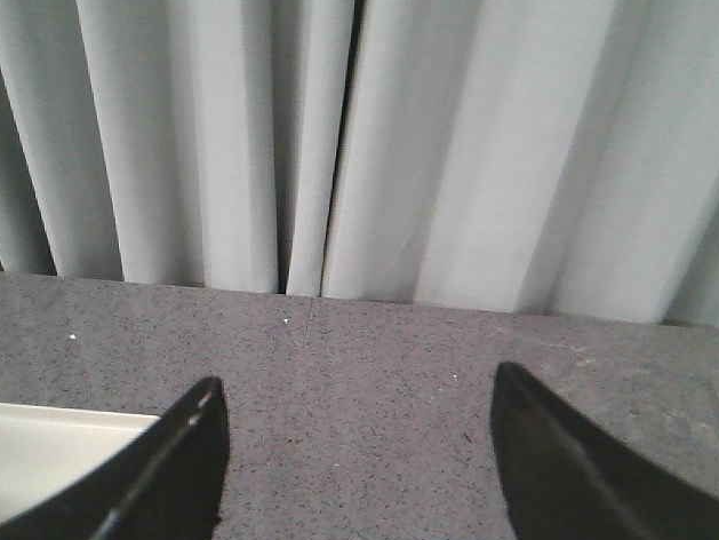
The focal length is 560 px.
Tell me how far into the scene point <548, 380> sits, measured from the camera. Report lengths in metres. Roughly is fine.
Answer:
About 0.60 metres
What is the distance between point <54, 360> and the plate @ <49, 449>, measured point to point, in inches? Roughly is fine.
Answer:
About 5 inches
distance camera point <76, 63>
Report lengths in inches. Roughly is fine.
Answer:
About 22 inches
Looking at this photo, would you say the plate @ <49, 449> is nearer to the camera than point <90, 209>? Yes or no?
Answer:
Yes
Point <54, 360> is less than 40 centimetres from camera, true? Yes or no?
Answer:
No
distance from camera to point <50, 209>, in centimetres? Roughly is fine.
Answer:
About 64 centimetres
